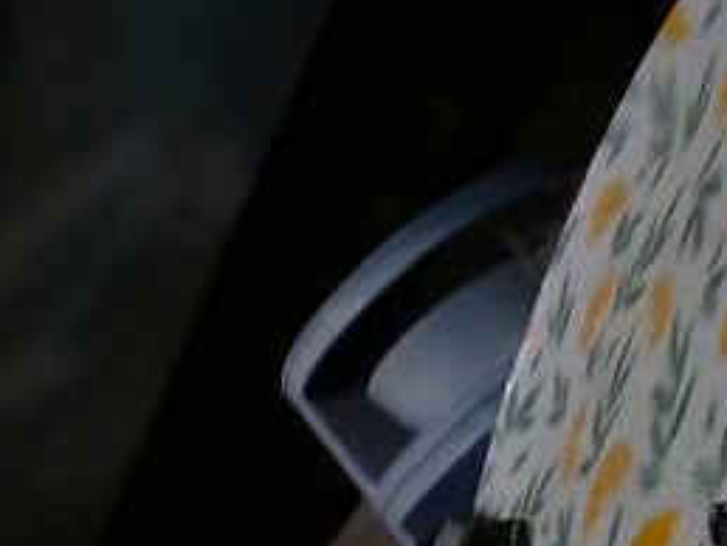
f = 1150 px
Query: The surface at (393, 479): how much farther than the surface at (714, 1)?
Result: 34.8 centimeters.
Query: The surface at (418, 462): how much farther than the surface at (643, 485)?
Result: 38.8 centimeters.
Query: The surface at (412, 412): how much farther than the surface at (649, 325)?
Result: 37.7 centimeters.
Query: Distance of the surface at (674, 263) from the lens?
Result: 23.3 centimeters.
